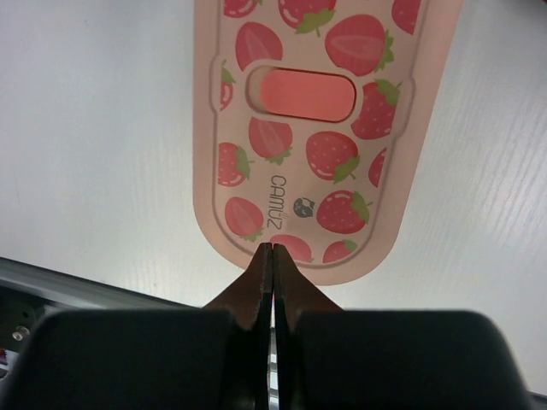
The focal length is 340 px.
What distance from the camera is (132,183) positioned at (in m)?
0.231

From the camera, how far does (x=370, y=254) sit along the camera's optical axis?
16.2 cm

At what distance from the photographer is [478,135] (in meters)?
0.175

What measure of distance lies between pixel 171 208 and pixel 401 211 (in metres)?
0.152

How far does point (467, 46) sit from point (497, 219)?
0.096 metres

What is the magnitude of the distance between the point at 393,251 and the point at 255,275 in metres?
0.132

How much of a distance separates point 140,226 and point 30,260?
0.393ft

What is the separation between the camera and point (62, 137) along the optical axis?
0.228 meters

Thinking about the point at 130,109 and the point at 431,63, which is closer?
the point at 431,63

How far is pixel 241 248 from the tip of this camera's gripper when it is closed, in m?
0.031

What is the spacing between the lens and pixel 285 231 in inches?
6.53

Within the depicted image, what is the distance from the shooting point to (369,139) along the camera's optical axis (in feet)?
0.462

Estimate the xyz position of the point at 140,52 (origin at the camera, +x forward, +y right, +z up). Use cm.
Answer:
(19.5, -8.0, 9.2)

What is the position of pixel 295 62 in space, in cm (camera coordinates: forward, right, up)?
(13.5, 0.7, 5.9)

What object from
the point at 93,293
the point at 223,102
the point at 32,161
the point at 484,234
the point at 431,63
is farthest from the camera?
the point at 93,293

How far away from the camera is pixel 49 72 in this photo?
212 millimetres

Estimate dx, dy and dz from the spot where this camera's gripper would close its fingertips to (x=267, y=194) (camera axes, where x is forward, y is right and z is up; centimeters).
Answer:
(1.1, -0.3, 2.6)

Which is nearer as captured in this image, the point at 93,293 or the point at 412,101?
the point at 412,101

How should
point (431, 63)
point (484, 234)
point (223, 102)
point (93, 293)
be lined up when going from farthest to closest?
point (93, 293) → point (484, 234) → point (223, 102) → point (431, 63)

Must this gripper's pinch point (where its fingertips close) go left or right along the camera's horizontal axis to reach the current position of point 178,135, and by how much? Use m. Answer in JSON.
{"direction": "left", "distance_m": 0.060}

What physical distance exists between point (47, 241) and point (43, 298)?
0.209 feet

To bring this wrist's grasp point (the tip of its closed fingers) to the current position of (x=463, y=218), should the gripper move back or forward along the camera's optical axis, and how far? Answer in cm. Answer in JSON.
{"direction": "forward", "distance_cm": 4.4}

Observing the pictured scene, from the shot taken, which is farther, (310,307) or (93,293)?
(93,293)

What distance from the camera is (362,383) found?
3.0 centimetres

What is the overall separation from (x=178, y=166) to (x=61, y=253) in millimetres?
137

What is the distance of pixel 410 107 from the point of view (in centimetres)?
13.3

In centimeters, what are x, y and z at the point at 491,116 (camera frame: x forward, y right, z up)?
(17.1, 11.0, 4.7)
